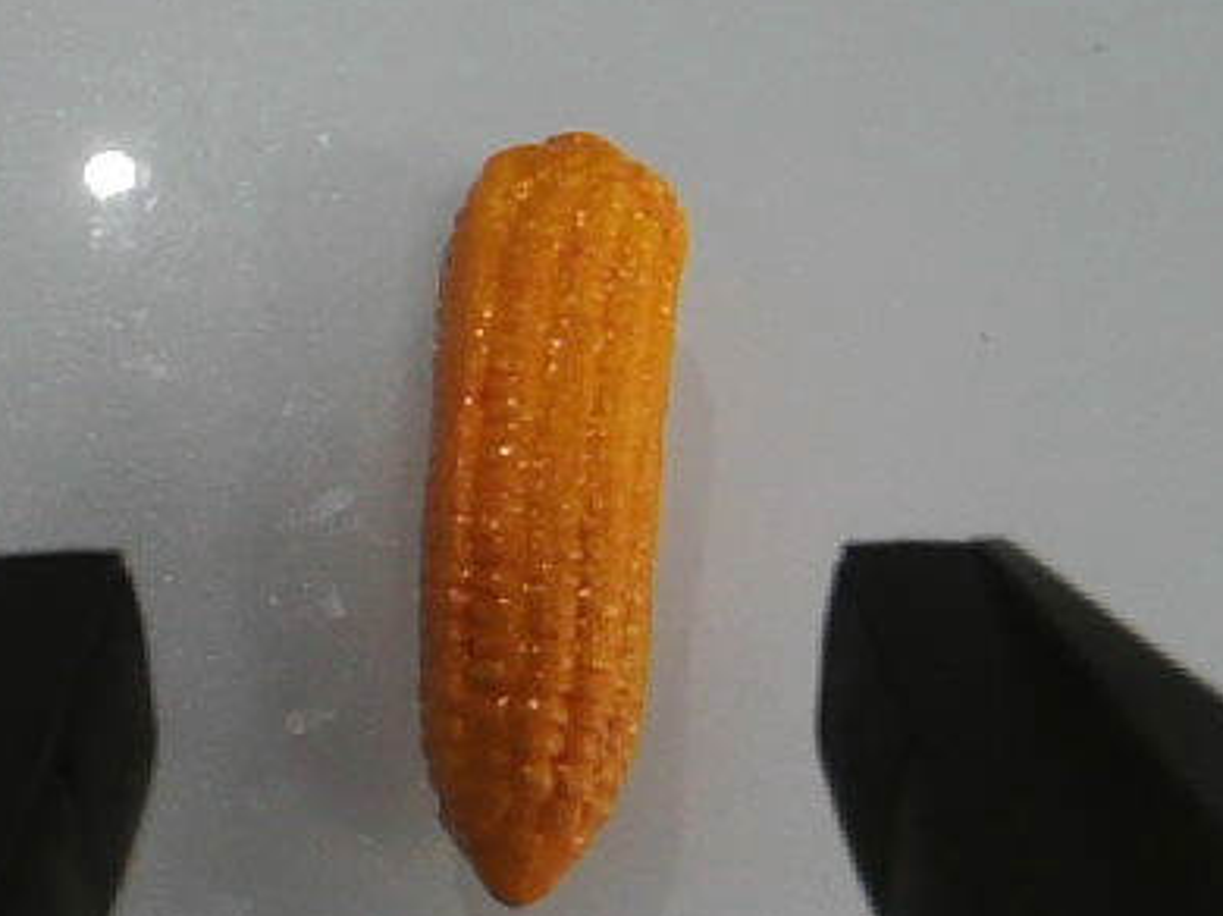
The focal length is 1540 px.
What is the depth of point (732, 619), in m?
0.294
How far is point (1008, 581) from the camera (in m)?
0.101
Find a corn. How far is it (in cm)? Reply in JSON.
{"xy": [566, 258], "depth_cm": 28.2}
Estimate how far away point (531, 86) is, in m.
0.350
